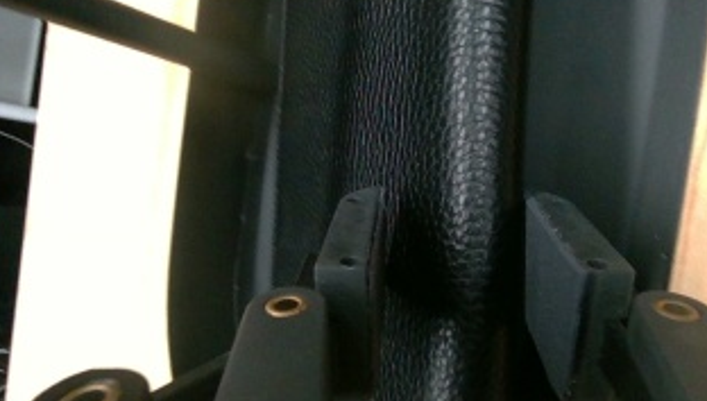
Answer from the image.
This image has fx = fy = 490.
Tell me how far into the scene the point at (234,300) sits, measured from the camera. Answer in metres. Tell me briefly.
Estimated at 0.200m.
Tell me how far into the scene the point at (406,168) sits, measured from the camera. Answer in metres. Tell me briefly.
Estimated at 0.113m.
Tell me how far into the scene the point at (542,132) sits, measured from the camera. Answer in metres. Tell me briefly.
Estimated at 0.125m.
